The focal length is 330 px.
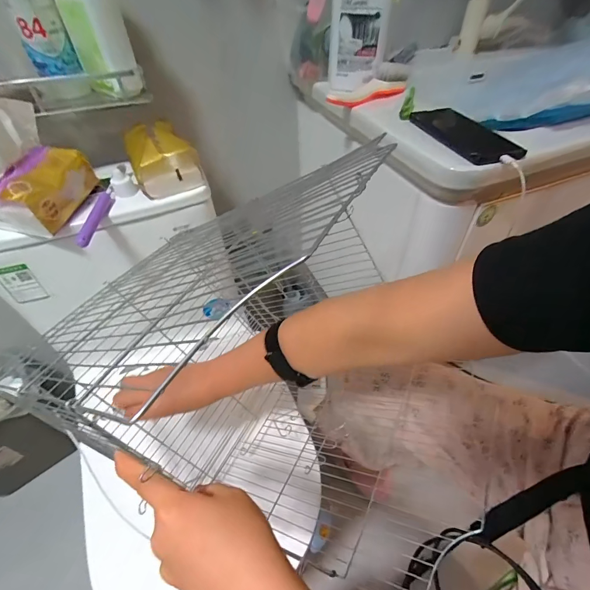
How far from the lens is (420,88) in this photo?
0.77 metres

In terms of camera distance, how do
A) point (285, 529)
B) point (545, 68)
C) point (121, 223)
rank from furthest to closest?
1. point (545, 68)
2. point (121, 223)
3. point (285, 529)

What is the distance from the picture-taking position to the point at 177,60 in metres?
0.80

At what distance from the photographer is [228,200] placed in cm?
117.2

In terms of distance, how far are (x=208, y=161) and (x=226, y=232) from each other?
60.0 cm

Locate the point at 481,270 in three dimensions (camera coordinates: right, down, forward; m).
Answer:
(0.137, -0.016, 0.235)

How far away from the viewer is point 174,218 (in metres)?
0.57

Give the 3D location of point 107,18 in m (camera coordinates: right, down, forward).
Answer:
(-0.249, -0.367, 0.492)

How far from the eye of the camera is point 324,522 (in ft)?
1.56

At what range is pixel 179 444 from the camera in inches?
21.06

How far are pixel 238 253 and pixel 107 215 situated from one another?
20.0cm

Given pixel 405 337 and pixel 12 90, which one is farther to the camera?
pixel 12 90

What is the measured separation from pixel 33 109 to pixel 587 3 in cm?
135.3

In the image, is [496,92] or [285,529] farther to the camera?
[496,92]

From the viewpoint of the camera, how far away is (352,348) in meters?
0.31

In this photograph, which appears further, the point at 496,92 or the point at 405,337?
the point at 496,92

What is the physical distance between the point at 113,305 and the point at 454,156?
20.90 inches

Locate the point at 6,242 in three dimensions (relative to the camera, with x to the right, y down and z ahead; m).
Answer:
(-0.404, -0.069, 0.501)

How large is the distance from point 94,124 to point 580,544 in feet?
3.28

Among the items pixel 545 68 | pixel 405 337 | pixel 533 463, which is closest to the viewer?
pixel 405 337

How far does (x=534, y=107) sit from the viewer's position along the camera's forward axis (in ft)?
2.66

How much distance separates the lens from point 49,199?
48.4 cm

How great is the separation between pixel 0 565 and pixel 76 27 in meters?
1.24
